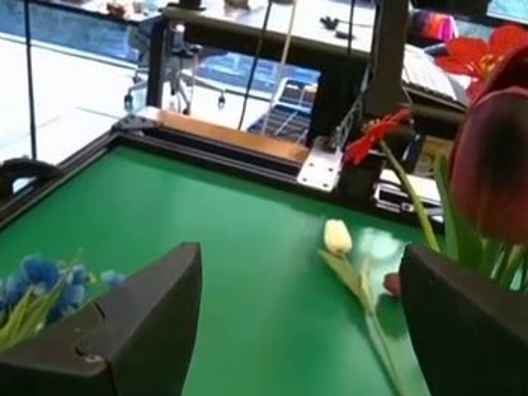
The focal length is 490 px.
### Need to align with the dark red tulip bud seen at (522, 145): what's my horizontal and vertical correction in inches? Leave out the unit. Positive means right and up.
(1.8, 1.0)

